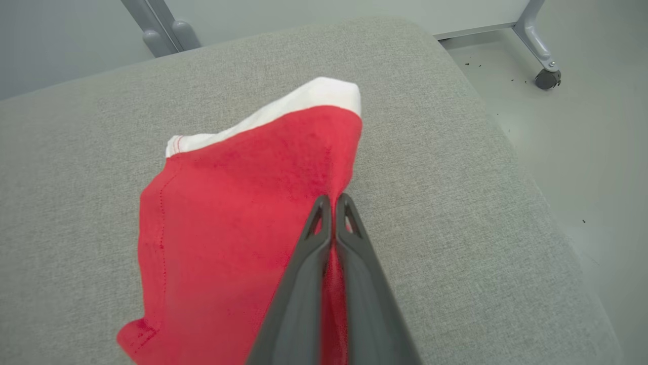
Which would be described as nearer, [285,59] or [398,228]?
[398,228]

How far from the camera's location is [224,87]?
24.6 centimetres

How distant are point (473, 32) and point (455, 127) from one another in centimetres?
63.9

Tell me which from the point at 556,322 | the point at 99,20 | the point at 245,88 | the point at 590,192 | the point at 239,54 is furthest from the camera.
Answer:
the point at 590,192

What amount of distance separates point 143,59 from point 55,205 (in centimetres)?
47.9

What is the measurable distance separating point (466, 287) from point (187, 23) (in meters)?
0.64

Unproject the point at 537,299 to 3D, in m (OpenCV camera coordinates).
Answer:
(0.147, 0.081, 0.165)

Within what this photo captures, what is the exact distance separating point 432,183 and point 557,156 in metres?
0.63

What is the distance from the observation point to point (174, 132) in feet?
0.73

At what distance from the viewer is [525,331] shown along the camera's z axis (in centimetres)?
15.6

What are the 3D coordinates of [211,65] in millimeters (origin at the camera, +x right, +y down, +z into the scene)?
(-120, -125, 267)

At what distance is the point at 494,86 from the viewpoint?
693 millimetres

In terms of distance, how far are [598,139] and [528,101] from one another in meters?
0.19

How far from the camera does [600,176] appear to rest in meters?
0.56

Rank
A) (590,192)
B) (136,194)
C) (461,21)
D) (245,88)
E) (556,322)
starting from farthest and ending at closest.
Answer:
(461,21), (590,192), (245,88), (136,194), (556,322)

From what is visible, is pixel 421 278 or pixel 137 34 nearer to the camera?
pixel 421 278

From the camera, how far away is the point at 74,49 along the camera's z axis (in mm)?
477

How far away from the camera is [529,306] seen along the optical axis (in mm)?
162

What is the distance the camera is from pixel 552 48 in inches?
29.33

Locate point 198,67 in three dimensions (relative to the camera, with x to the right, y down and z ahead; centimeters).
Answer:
(-13.5, -12.3, 26.6)

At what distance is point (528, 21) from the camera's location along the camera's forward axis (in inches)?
24.98

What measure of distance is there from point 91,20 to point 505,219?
711 millimetres

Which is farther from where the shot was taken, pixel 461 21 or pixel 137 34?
pixel 461 21
